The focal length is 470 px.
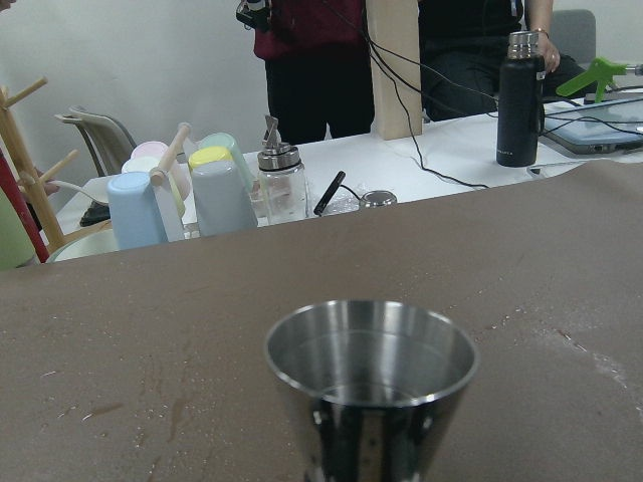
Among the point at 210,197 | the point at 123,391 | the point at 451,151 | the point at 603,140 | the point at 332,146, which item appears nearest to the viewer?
the point at 123,391

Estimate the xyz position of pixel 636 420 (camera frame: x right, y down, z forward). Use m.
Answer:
(0.168, 0.094, 0.248)

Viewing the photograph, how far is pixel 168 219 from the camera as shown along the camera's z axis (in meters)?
0.541

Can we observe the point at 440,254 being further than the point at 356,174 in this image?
No

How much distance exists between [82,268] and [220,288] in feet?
0.569

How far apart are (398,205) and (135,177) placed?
0.310m

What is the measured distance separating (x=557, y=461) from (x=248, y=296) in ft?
0.840

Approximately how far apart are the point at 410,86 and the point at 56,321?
35.00 inches

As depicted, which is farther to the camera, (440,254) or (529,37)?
(529,37)

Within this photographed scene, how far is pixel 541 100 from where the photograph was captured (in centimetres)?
81.0

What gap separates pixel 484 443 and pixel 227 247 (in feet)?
1.052

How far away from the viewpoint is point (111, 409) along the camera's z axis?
30.5 cm

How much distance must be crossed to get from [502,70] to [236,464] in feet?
2.595

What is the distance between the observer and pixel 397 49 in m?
1.020

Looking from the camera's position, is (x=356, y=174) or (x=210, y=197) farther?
(x=356, y=174)

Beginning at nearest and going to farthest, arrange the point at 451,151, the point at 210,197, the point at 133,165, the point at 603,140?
the point at 210,197 < the point at 133,165 < the point at 603,140 < the point at 451,151

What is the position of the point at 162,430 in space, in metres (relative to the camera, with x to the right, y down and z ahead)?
(-0.097, 0.113, 0.283)

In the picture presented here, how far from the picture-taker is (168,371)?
0.331m

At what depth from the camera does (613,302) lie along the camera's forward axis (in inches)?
13.17

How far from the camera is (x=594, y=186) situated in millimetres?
508

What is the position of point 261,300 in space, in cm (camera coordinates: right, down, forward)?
(-5.1, 4.8, 39.4)

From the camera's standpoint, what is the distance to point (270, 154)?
55.3 cm

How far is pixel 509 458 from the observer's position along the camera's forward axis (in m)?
0.238
